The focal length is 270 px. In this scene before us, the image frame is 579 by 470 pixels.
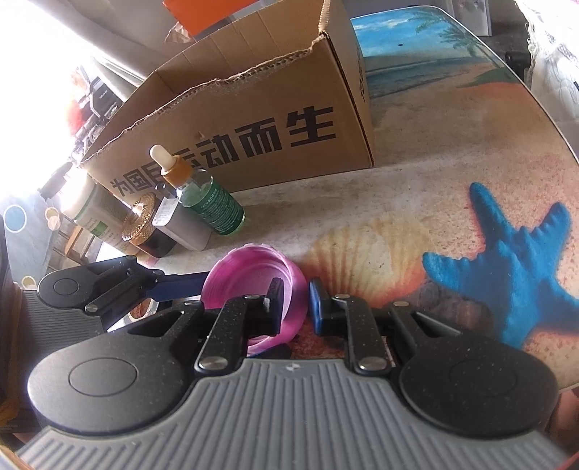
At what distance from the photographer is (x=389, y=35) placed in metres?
0.329

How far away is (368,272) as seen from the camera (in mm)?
166

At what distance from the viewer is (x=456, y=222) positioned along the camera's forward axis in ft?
0.509

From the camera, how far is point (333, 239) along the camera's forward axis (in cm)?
19.0

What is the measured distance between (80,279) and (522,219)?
0.294 metres

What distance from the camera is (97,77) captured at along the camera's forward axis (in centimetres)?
123.6

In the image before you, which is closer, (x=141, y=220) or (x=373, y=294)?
(x=373, y=294)

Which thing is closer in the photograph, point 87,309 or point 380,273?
point 87,309

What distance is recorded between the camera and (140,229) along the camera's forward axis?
23.3cm

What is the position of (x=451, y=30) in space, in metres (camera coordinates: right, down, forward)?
(0.237, -0.285, 0.278)

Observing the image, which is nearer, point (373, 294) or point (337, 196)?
point (373, 294)

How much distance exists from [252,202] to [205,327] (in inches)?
6.56

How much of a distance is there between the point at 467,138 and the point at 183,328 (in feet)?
0.756

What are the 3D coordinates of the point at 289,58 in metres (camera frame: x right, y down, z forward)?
(-0.002, -0.090, 0.131)

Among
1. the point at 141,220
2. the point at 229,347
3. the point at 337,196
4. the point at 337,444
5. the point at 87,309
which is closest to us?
the point at 337,444

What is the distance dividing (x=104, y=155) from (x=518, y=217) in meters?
0.363

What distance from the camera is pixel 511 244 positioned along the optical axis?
0.425ft

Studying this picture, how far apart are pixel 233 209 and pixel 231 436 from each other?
0.654ft

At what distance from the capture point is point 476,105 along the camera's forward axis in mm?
194

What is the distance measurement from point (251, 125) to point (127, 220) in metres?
0.180

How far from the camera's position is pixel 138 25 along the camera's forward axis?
954mm

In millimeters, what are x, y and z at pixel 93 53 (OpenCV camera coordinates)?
(-995, -836, 878)

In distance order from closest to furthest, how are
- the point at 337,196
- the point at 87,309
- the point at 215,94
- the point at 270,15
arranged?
the point at 87,309 < the point at 215,94 < the point at 337,196 < the point at 270,15
